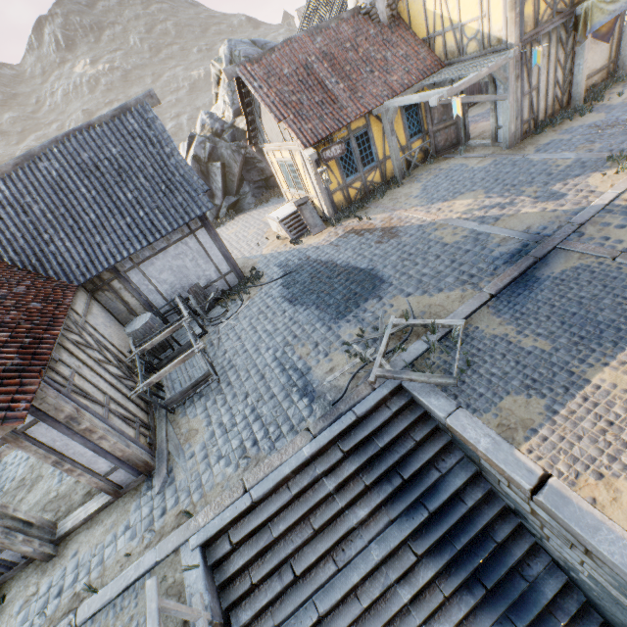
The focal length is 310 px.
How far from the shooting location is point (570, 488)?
386 centimetres

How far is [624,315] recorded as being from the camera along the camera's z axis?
5.21m

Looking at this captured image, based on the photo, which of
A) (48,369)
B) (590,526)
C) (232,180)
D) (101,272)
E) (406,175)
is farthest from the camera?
(232,180)

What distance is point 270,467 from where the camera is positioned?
5535 millimetres

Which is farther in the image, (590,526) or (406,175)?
(406,175)

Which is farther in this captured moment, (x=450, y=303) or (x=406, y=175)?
(x=406, y=175)

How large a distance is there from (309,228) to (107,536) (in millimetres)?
10601

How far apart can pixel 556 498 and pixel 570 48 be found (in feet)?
47.5

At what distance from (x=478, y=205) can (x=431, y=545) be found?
28.7 feet

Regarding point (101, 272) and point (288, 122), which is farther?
point (288, 122)

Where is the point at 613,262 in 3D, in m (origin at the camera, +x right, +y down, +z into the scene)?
(5.83, -1.00, 6.08)

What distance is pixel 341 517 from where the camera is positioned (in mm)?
5246

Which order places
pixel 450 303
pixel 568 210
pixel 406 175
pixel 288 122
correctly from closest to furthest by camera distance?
pixel 450 303
pixel 568 210
pixel 288 122
pixel 406 175

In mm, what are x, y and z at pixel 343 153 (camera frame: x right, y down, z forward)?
(1051, -5636, 11031)

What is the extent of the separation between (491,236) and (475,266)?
50.7 inches

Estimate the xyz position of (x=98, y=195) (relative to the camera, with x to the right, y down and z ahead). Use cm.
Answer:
(-604, -332, 880)

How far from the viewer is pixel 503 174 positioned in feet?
33.3

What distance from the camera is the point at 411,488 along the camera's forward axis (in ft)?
17.5

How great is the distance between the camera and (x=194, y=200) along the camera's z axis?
9133mm

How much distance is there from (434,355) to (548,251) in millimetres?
3600

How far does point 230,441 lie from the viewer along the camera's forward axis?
6.39m

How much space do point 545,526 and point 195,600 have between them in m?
4.97

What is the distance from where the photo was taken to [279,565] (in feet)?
16.5
